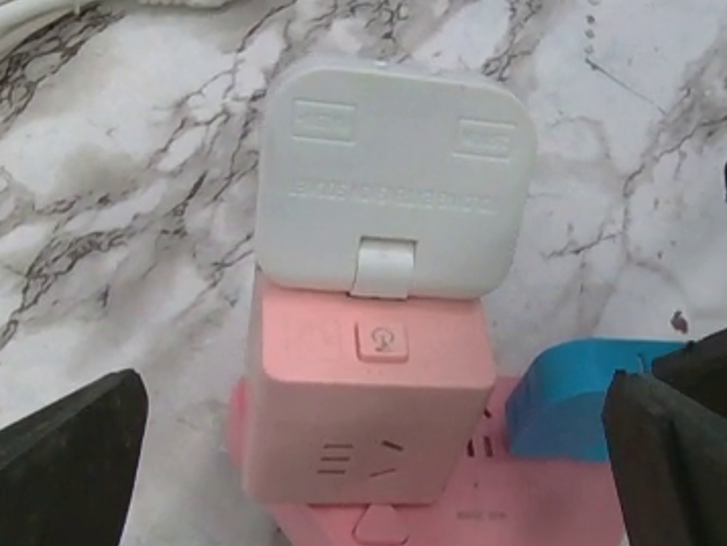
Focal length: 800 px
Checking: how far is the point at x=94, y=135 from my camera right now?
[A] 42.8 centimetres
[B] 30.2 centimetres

B

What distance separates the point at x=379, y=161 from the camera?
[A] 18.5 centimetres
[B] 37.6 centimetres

A

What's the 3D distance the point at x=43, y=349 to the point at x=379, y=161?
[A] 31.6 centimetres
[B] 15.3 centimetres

B

